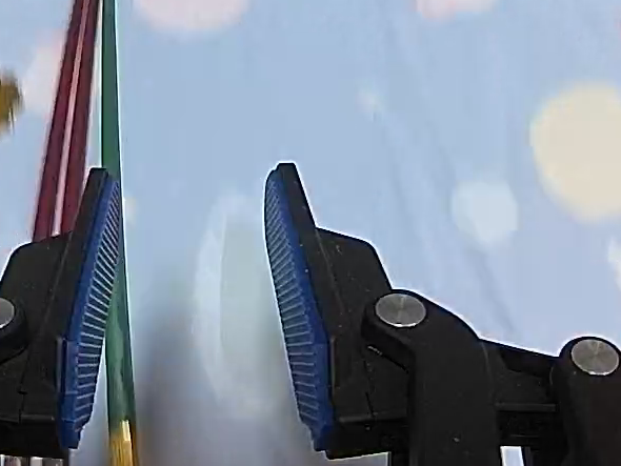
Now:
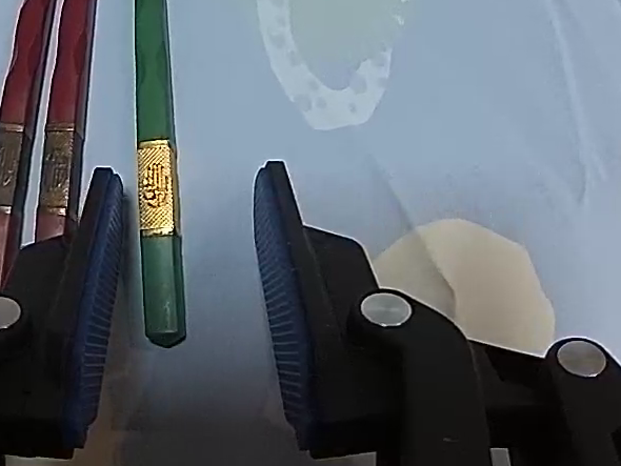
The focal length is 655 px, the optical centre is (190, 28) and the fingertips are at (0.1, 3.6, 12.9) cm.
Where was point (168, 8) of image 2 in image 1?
[130, 324]
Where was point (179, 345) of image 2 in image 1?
out of view
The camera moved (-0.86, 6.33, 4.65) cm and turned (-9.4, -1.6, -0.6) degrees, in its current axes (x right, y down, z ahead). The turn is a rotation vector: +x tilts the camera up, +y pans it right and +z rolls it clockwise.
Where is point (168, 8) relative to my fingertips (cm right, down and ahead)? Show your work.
In image 1: (130, 324)
Lens distortion: too large to triangulate
Depth ≈ 15.0 cm
Right of the camera = (x - centre x) * depth / focal length = (168 - 190) * 15.0 / 655 = -0.5 cm
Down from the camera = (y - centre y) * depth / focal length = (8 - 28) * 15.0 / 655 = -0.5 cm
Offset = (right, down, depth) - fingertips = (-0.5, -0.5, 15.0) - (0.1, 3.6, 12.9) = (-0.6, -4.1, 2.1) cm
If I closed now, would that point be between the fingertips? no
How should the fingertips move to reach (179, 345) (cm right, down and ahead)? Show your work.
In image 1: out of view, so can't triangulate
Depth ≈ 11.1 cm
Right of the camera ≈ -0.2 cm
Down from the camera ≈ 5.9 cm
Offset = (right, down, depth) - fingertips = (-0.2, 5.9, 11.1) - (0.1, 3.6, 12.9) = (-0.3, 2.3, -1.8) cm
If I closed now, would that point be between the fingertips? maybe
